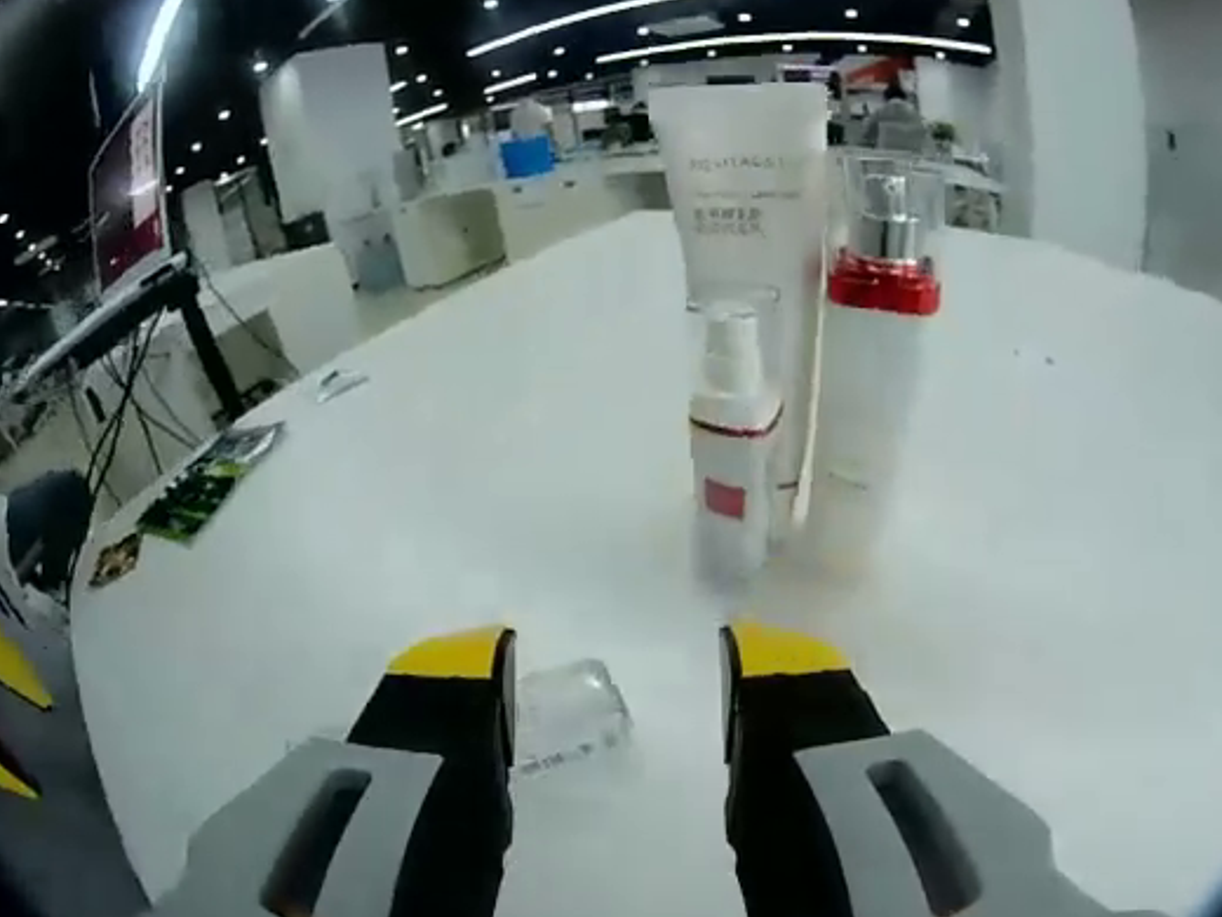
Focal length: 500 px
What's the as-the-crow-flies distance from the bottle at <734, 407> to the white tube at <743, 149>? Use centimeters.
8.4 centimeters
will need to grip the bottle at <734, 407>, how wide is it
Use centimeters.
2.8 centimeters
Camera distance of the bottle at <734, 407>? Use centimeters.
15.5 centimeters
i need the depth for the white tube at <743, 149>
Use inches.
5.5 inches
